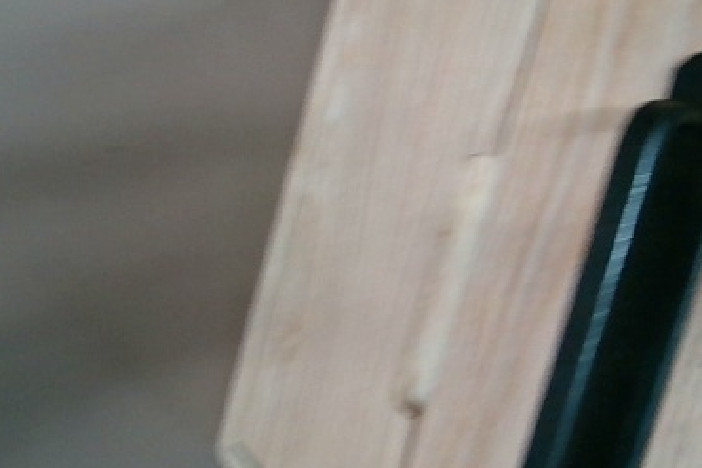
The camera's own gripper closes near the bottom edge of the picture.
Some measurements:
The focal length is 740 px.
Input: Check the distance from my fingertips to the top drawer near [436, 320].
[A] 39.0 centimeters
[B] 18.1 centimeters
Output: [B] 18.1 centimeters
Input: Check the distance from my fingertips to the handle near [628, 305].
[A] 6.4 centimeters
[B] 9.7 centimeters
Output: [B] 9.7 centimeters
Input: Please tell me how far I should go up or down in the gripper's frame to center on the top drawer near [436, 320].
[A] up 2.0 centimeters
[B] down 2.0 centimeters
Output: [B] down 2.0 centimeters
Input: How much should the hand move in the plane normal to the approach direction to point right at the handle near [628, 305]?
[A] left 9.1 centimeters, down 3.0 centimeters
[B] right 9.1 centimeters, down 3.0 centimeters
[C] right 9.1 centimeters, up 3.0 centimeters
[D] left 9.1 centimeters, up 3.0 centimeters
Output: [C] right 9.1 centimeters, up 3.0 centimeters
